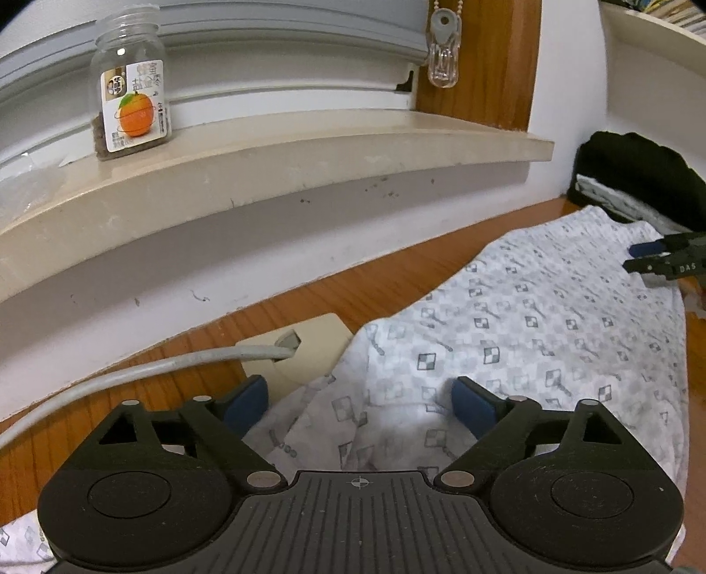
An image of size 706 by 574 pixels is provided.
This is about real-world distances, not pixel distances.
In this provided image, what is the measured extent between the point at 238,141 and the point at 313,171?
41 mm

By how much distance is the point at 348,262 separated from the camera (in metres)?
0.257

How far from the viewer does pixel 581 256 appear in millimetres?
297

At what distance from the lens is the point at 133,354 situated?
0.166 meters

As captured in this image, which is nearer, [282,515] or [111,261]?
[282,515]

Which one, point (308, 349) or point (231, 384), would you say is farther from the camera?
point (308, 349)

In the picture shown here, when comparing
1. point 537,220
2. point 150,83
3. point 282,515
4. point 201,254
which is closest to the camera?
point 282,515

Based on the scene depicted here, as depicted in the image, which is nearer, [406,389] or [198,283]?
[406,389]

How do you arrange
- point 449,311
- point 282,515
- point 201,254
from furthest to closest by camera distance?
point 449,311, point 201,254, point 282,515

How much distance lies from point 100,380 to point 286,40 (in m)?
0.263

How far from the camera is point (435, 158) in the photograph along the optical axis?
0.201 m

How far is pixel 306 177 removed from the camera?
0.485 ft

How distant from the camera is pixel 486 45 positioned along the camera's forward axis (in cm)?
24.2

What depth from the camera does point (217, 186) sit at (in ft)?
0.399

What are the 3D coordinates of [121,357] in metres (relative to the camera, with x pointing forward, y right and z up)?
(0.161, -0.144, -0.034)

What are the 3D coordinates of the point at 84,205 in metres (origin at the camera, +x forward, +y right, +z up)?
(0.086, -0.100, 0.034)

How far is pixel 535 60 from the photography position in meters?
0.260

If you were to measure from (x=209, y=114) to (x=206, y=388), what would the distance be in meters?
0.199

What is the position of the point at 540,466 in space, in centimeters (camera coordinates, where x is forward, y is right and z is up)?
(5.8, 3.9, -3.6)

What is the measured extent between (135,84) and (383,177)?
182mm

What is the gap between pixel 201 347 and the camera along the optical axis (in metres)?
0.179

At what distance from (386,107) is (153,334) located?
1.008 ft

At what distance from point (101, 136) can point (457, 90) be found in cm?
32.3
